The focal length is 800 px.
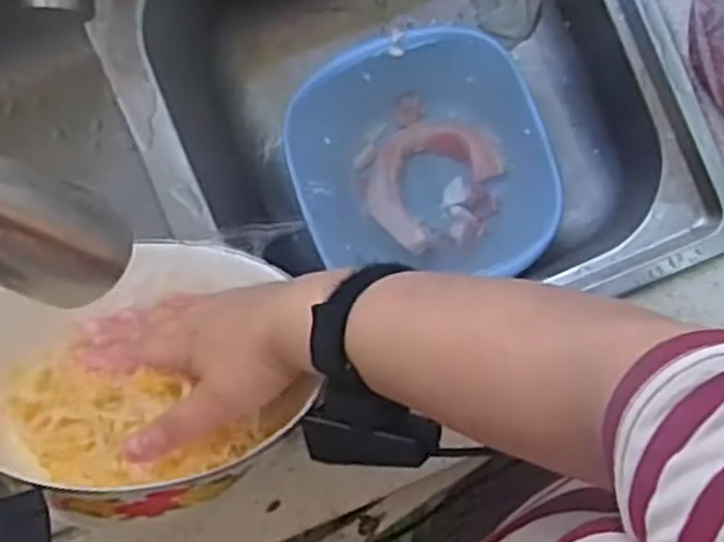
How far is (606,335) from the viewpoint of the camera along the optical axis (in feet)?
0.977

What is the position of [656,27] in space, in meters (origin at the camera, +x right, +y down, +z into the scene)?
(0.204, -0.169, 0.519)

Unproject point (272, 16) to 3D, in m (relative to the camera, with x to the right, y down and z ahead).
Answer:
(-0.074, -0.227, 0.727)

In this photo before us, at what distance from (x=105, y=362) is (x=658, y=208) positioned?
0.377 metres

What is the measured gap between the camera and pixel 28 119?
0.806 meters

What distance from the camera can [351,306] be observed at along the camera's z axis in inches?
16.58

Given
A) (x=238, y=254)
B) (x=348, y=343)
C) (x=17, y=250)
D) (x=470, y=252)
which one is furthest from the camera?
(x=470, y=252)

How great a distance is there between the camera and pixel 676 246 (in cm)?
52.7

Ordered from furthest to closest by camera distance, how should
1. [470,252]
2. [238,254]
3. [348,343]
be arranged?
[470,252], [238,254], [348,343]

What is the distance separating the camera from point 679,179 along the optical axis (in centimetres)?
53.4

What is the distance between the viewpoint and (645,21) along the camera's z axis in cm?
52.3

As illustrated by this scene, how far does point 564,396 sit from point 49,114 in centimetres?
64.2

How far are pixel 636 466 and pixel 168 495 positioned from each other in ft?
0.840

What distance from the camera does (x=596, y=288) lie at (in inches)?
20.87

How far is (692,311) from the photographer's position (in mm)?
528

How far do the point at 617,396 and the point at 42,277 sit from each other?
236mm

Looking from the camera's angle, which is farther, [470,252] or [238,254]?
[470,252]

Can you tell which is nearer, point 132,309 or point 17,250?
point 17,250

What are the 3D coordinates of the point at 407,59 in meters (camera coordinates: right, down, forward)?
(0.040, -0.174, 0.652)

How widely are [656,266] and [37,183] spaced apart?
369 millimetres

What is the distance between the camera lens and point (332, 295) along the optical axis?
0.429 metres

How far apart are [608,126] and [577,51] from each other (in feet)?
0.239

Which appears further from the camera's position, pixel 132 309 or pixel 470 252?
pixel 470 252
